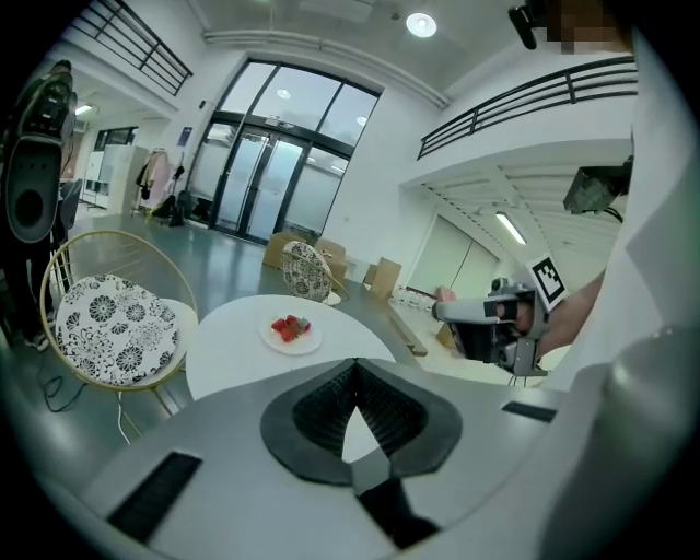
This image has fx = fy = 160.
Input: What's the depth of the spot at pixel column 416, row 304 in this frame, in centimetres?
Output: Somewhere near 413.4 cm.
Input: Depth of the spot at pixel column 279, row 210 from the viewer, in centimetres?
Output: The depth is 327.7 cm.
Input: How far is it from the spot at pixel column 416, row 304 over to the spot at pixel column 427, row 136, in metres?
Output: Roughly 4.003 m.
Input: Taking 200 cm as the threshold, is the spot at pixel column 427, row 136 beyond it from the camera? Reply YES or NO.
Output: YES.
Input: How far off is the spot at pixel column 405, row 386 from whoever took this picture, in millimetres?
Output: Approximately 69 mm.
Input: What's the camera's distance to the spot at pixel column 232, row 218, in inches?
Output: That's 122.6 in.
